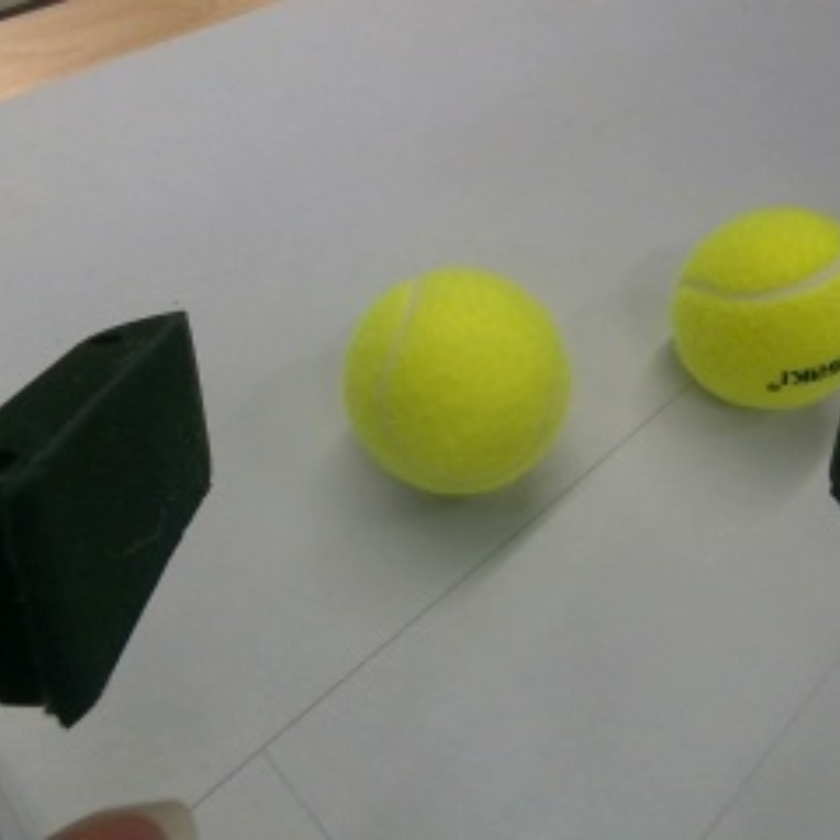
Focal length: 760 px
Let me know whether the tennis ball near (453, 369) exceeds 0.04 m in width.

yes

